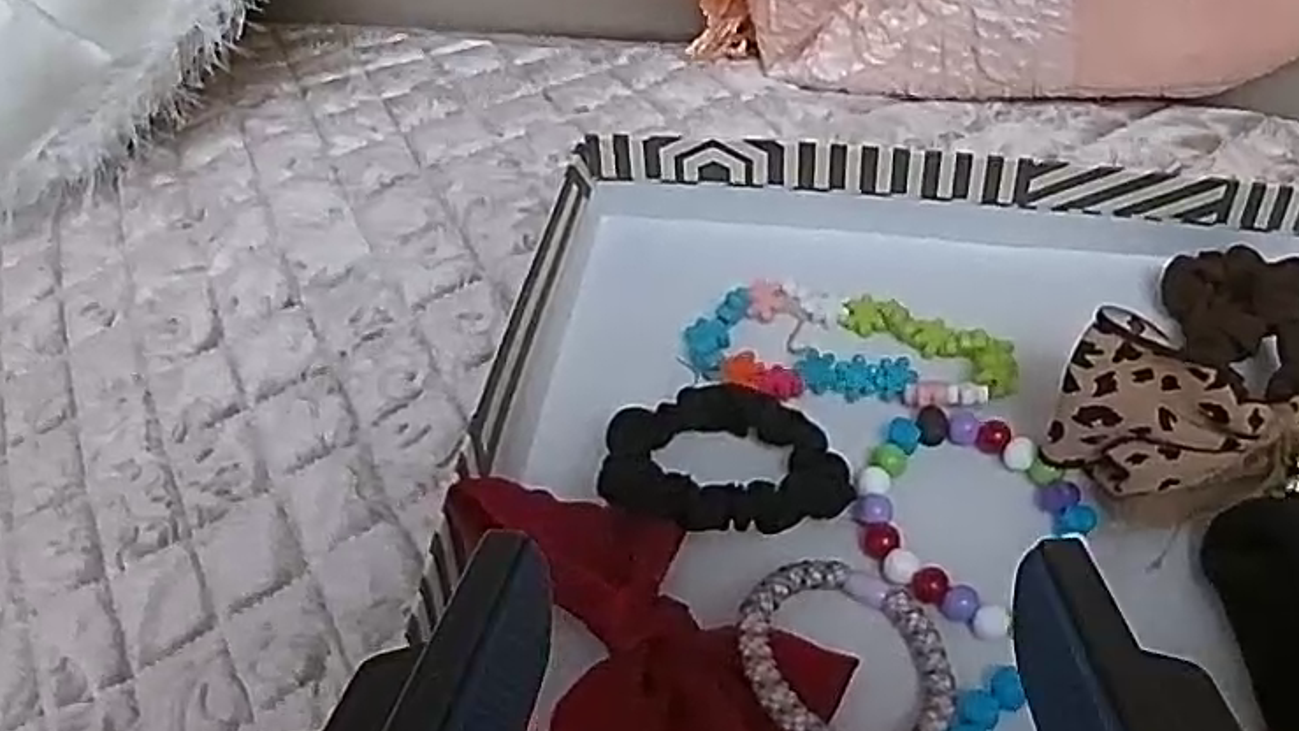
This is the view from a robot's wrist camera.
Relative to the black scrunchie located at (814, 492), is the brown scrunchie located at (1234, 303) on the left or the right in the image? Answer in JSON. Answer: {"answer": "right"}
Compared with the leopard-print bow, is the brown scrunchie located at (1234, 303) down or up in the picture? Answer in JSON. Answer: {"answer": "up"}
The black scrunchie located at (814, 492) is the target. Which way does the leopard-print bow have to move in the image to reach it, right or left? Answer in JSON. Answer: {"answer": "left"}
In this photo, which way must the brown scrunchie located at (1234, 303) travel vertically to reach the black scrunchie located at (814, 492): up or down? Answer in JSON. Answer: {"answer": "down"}
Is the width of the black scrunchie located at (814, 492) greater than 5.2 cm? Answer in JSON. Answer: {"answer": true}
